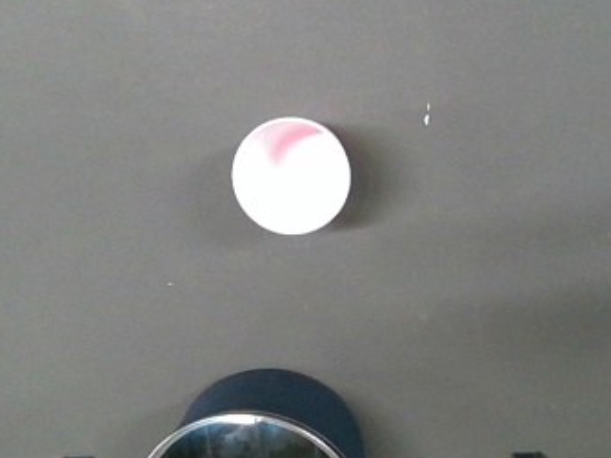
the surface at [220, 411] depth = 0.51 metres
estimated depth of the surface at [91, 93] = 0.54 metres
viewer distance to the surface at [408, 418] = 0.58 metres
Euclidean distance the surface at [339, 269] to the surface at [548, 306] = 0.17 metres
